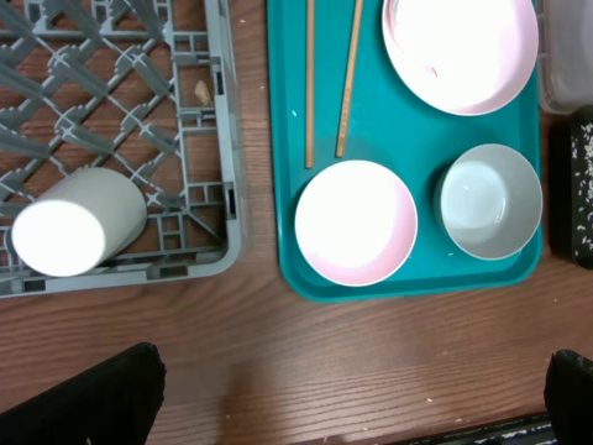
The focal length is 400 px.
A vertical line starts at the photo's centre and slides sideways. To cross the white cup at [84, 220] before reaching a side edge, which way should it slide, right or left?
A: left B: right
A

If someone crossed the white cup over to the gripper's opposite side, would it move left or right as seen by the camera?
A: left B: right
B

